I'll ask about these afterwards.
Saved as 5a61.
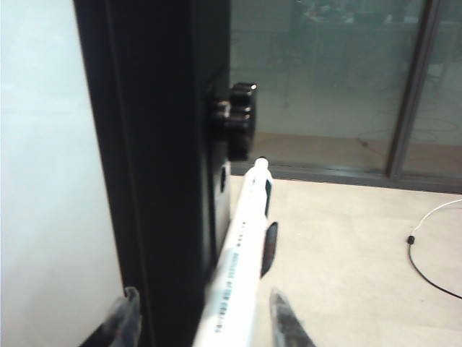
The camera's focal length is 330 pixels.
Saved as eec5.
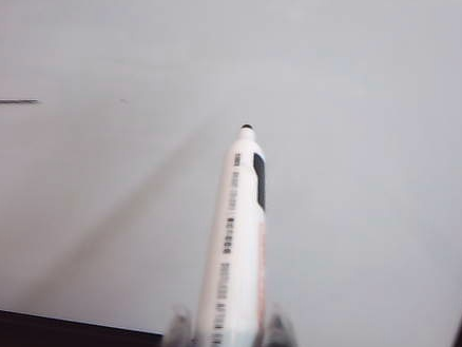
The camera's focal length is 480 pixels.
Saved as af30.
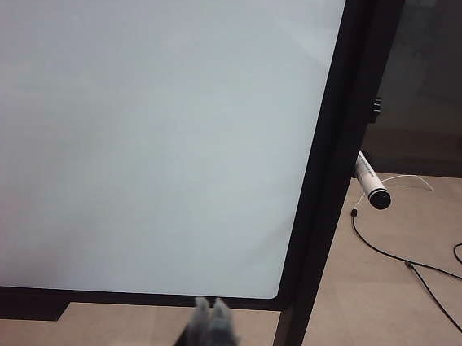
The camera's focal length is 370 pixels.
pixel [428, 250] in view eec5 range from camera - 30.9 cm
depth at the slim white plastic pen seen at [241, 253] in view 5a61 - 11.1 cm
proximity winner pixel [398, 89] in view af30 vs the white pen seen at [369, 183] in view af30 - The white pen seen at [369, 183] in view af30
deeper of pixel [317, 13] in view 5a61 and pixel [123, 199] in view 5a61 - Pixel [317, 13] in view 5a61
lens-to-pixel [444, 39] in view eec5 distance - 23.9 cm
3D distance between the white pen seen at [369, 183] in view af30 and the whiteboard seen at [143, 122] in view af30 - 19.0 cm
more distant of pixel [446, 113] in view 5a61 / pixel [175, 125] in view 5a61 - Pixel [446, 113] in view 5a61
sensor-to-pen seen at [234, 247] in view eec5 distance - 11.8 cm
